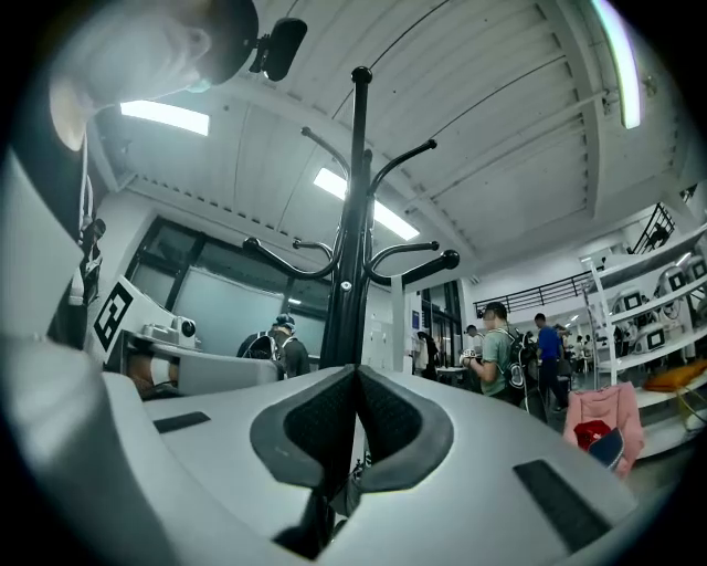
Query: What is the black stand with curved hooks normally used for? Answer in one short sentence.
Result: It is normally used for hanging coats, hats and bags.
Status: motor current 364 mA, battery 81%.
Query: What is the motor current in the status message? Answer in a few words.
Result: 364 mA
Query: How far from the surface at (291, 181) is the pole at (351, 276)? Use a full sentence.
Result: The real-world distance between the pole at (351, 276) and the surface at (291, 181) is approximately 1.98 m.
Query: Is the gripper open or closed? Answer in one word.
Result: Closed
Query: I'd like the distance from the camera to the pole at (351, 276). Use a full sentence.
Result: The estimated depth of the pole at (351, 276) from the camera is 0.20 m.
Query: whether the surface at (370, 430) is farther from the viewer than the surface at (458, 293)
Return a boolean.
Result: false
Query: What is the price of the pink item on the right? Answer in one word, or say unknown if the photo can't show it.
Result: Unknown
